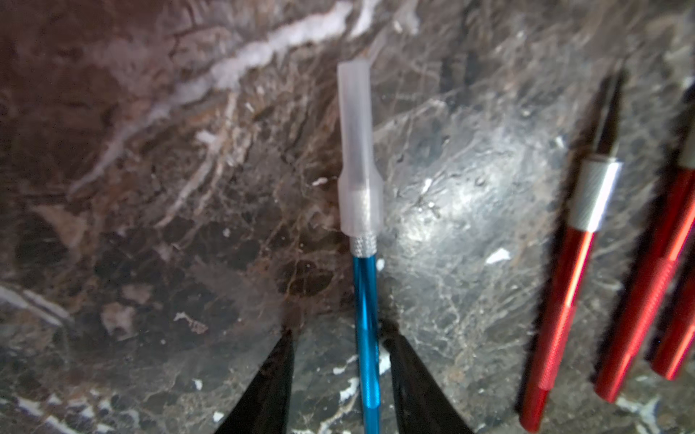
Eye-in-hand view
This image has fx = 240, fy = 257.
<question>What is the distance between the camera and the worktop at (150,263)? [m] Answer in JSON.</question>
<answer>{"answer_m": 0.08}</answer>
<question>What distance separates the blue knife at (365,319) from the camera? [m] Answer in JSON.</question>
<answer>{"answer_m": 0.09}</answer>
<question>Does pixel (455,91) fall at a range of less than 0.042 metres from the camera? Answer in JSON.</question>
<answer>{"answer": false}</answer>
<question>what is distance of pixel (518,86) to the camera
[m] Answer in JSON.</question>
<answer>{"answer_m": 0.07}</answer>
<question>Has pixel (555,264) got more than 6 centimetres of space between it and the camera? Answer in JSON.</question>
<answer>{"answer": true}</answer>
